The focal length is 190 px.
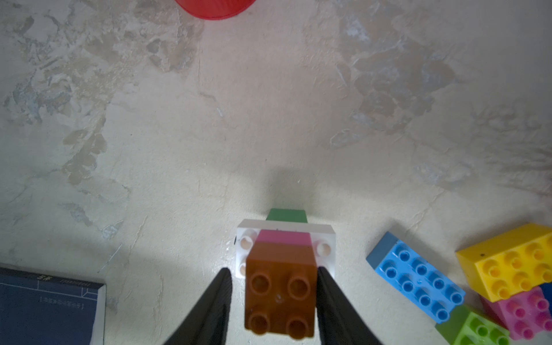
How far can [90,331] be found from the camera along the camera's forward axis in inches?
7.54

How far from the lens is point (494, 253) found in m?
0.152

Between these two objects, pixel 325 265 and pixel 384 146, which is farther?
pixel 384 146

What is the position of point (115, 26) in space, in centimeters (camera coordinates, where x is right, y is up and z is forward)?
(-15.8, 13.6, 19.4)

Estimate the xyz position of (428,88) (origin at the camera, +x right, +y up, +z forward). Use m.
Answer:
(0.136, 0.067, 0.170)

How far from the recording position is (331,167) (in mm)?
179

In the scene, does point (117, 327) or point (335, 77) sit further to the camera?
point (117, 327)

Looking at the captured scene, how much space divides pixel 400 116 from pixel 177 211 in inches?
8.86

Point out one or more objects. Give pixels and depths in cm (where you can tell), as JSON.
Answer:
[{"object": "lime brick", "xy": [475, 331], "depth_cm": 15.0}, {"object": "yellow brick", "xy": [514, 262]}, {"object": "pink brick", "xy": [282, 239]}, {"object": "green brick", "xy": [287, 215]}, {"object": "blue oblong brick", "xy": [418, 274], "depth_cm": 15.2}, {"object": "white oblong brick", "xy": [299, 227]}]

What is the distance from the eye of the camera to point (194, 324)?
0.209 feet

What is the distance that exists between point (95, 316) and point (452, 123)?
0.376 metres

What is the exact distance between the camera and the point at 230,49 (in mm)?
185

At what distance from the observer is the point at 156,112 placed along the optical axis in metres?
0.192

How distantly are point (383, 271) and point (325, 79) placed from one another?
6.35 inches

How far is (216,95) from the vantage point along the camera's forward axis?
18.7 cm

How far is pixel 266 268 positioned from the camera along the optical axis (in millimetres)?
85

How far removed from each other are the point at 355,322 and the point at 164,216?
7.43 inches
